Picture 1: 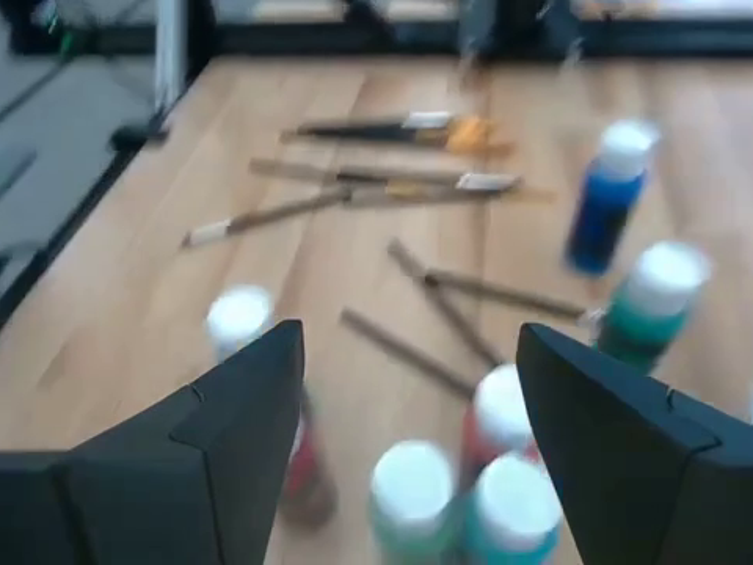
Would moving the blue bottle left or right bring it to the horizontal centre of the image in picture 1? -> left
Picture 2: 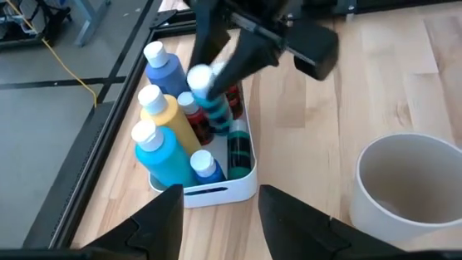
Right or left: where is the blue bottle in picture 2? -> left
